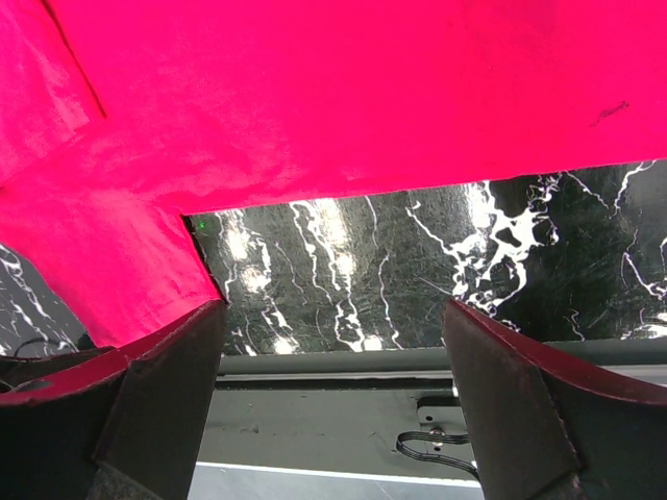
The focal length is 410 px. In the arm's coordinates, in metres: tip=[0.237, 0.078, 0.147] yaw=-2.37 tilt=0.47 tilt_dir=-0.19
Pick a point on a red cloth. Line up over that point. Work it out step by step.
Red cloth: pixel (261, 101)
Going straight down, the gripper lands at: (394, 188)
Error right in the picture ~ -0.088 m
Error up in the picture ~ 0.052 m
Picture right, in the arm's axes = (cos(yaw), sin(yaw)) = (cos(-2.37), sin(-2.37)) = (-0.717, -0.697)
Picture up, in the arm's axes = (-sin(yaw), cos(yaw)) = (0.697, -0.717)
Move = error right * picture right + error up * picture up = -0.088 * (-0.717, -0.697) + 0.052 * (0.697, -0.717) = (0.099, 0.024) m
Goal = tip + move = (0.237, 0.078) + (0.099, 0.024) = (0.336, 0.102) m
Distance to move = sqrt(0.099**2 + 0.024**2) = 0.102 m
Lined up to begin with (within 0.02 m)? 0.102 >= 0.02, so no
